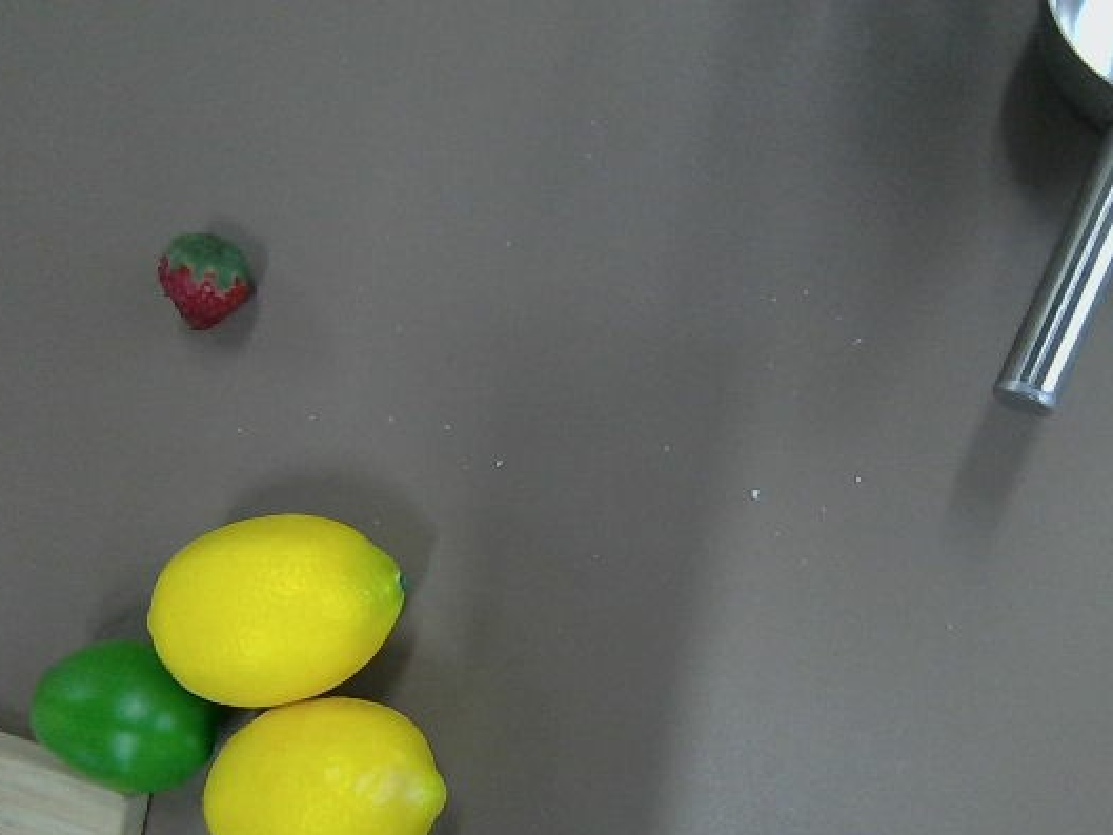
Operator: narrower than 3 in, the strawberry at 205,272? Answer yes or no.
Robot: Yes.
